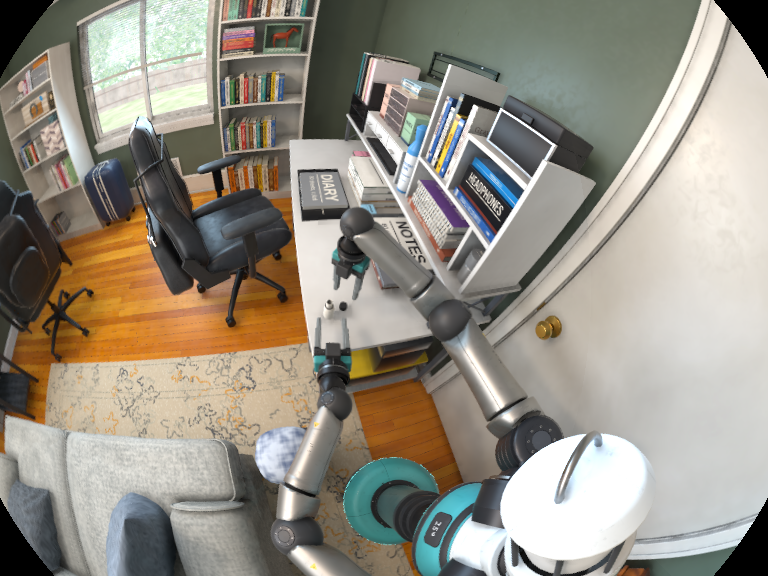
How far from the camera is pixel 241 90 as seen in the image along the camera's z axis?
1.258m

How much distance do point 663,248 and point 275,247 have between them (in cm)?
138.5

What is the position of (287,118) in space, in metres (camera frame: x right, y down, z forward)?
(-0.795, -1.396, 1.762)

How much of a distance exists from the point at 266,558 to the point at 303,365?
981mm

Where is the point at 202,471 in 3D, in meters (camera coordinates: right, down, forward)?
(-0.562, 0.568, 0.538)

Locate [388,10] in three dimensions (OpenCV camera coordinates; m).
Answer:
(0.033, -2.018, 1.152)

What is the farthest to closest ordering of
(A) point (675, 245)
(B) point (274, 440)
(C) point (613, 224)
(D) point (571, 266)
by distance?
(B) point (274, 440) → (D) point (571, 266) → (C) point (613, 224) → (A) point (675, 245)

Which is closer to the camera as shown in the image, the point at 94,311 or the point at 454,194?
the point at 454,194

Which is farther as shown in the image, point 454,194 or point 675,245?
point 454,194

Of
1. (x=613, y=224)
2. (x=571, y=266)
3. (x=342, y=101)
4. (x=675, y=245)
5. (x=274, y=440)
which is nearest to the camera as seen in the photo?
(x=675, y=245)

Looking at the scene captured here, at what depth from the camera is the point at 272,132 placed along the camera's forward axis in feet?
5.307

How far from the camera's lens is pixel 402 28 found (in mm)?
1065

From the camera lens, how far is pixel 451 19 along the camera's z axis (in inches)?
27.62

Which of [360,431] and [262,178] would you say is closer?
[360,431]

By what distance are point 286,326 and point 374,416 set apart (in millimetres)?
705

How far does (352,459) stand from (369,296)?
86.7cm

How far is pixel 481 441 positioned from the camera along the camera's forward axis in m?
0.962

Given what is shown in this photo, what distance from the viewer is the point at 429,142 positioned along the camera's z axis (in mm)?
683

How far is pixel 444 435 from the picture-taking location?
1.253 meters

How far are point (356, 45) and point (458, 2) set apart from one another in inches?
45.38

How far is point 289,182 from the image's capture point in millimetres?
2155

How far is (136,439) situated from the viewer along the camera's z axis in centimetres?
50.9

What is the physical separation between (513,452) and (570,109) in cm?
77.2
